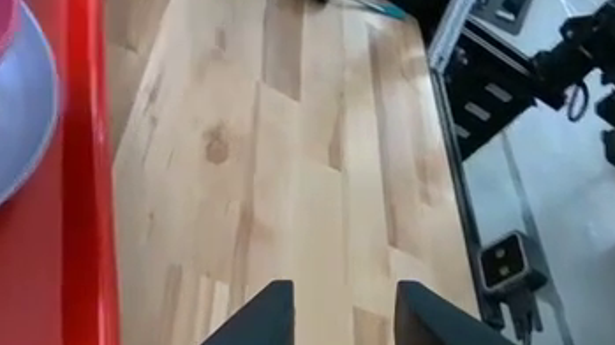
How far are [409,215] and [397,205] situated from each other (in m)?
0.015

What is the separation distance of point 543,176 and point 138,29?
288.6 cm

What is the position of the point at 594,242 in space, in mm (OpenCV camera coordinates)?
(1443, 352, 2859)

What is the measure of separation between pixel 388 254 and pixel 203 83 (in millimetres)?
200

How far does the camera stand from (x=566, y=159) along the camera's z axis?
3.317 metres

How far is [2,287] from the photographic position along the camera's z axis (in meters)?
0.269

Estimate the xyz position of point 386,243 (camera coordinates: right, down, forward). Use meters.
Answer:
(0.064, 0.058, 0.463)

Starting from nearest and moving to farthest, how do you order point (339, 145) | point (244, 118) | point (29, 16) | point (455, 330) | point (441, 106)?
point (455, 330), point (29, 16), point (244, 118), point (339, 145), point (441, 106)

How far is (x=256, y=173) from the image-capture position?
427 mm

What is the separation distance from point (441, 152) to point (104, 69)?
0.365 meters

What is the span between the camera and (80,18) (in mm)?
403

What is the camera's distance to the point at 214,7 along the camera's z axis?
533 millimetres

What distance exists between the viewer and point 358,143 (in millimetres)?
529

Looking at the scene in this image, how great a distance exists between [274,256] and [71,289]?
0.141 meters

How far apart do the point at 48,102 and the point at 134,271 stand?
0.104 metres

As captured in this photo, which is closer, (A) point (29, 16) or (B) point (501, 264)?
(A) point (29, 16)

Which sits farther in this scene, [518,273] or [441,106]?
[441,106]

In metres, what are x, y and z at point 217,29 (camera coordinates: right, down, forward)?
(-0.079, -0.126, 0.512)

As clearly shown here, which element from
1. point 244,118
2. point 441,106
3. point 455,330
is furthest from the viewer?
point 441,106

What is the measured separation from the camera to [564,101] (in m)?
0.897

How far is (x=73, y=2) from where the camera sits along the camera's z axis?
418 mm

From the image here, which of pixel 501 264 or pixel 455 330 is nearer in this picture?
pixel 455 330

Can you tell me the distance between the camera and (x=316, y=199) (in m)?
0.447
